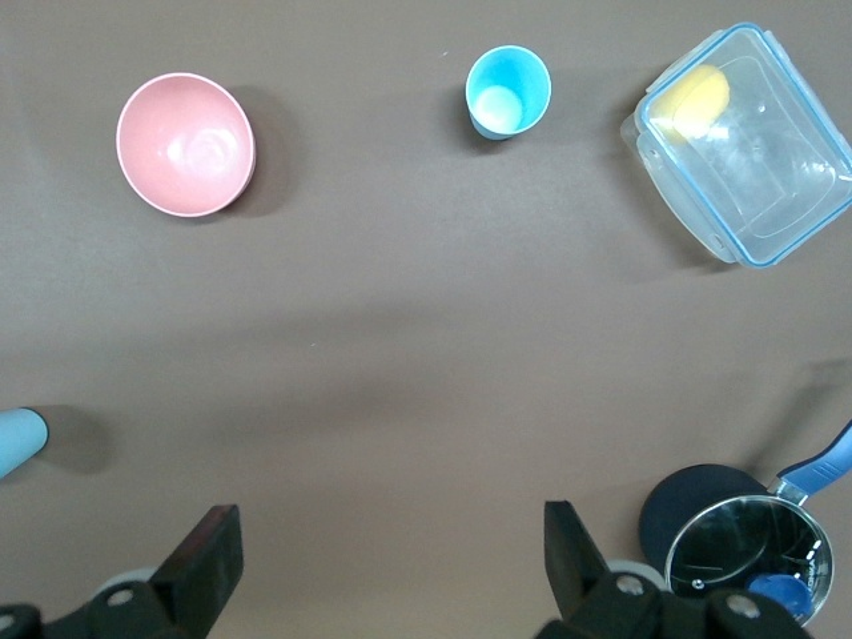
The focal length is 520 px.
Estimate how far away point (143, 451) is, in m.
0.601
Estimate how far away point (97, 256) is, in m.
0.565
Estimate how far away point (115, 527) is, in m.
0.617
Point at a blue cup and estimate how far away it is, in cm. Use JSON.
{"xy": [507, 89], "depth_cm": 53.3}
